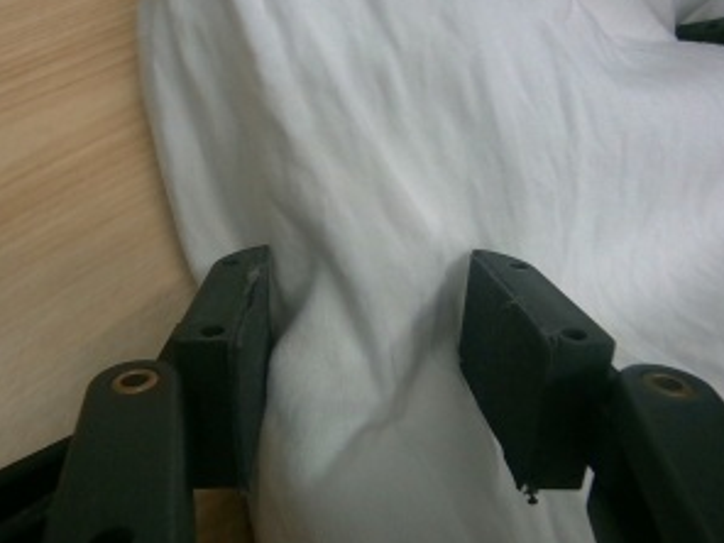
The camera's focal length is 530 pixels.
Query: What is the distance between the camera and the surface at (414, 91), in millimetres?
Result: 111 millimetres
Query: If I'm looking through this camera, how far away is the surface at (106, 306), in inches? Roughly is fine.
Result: 4 inches
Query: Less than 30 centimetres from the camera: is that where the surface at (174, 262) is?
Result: yes
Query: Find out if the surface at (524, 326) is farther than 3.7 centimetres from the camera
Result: yes
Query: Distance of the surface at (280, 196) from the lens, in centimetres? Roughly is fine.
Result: 10 centimetres
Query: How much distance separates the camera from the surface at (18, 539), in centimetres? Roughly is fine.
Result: 6 centimetres
